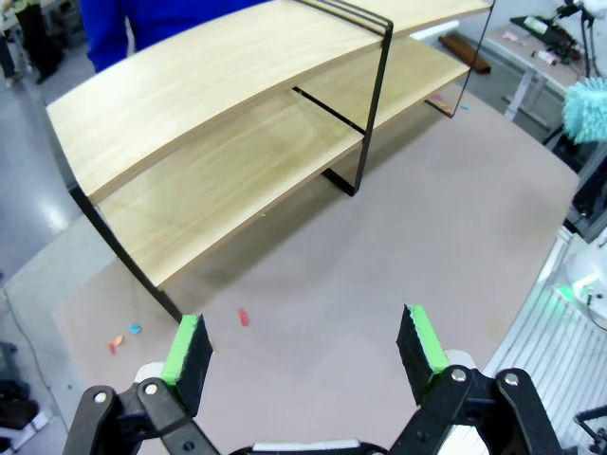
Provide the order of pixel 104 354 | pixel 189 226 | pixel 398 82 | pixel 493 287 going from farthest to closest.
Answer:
1. pixel 398 82
2. pixel 493 287
3. pixel 104 354
4. pixel 189 226

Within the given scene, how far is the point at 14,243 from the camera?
1424 mm

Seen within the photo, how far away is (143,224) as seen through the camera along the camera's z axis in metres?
0.448

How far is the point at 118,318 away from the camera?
0.531 metres

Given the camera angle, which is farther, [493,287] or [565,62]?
[565,62]

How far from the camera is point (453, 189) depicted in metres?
0.701

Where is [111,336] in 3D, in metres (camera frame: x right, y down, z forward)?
(-0.332, 0.179, 0.514)

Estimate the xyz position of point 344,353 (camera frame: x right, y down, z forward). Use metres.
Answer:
(0.065, 0.190, 0.519)

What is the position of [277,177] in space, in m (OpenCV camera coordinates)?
(-0.038, -0.080, 0.494)

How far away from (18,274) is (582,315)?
2259mm

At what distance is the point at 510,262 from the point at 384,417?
39.7 centimetres

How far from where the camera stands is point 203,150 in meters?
0.524

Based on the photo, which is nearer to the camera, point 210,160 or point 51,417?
point 210,160

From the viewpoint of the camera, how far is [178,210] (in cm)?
46.1

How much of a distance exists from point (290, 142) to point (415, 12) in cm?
30.1

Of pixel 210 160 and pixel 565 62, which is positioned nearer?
pixel 210 160

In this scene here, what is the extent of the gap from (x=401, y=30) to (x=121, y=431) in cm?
51.1

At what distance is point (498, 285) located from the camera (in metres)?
0.582

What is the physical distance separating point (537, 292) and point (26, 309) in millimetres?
1962

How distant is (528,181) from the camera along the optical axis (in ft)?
2.392

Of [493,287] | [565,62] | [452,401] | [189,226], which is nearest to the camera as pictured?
[452,401]

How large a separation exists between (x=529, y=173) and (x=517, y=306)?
0.385m

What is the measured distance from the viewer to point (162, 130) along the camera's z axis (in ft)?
0.947
